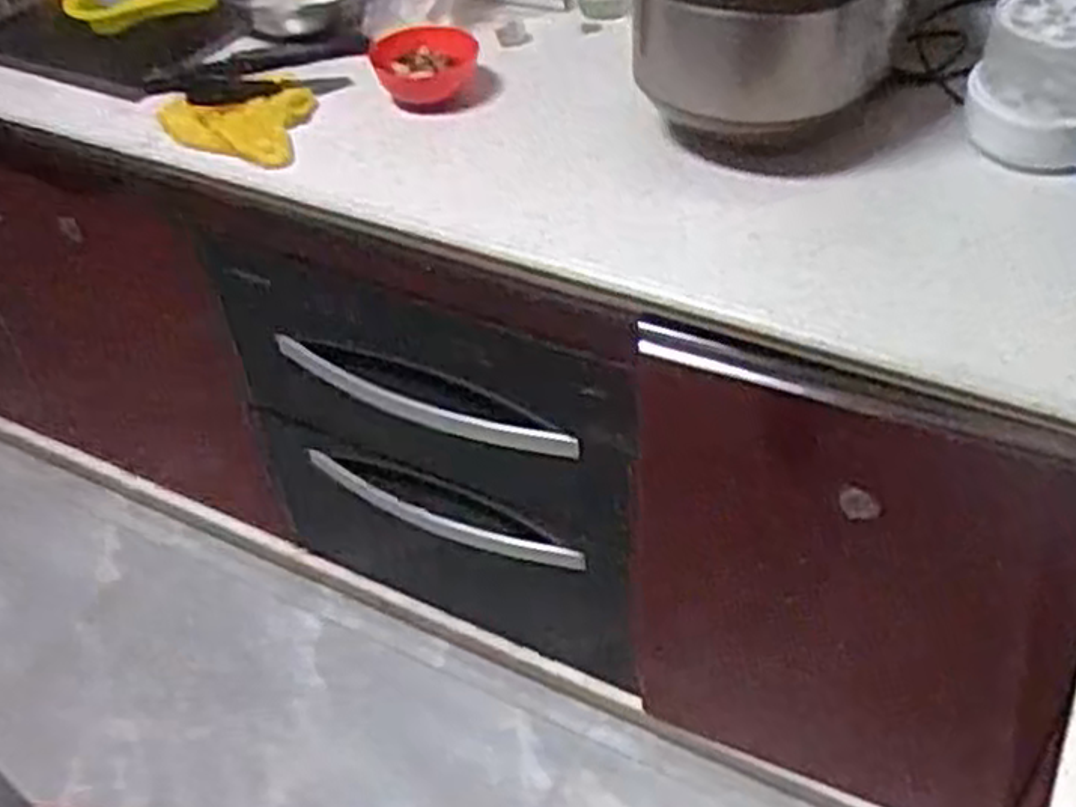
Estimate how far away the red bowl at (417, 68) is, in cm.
128.0
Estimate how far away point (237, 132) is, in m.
1.215
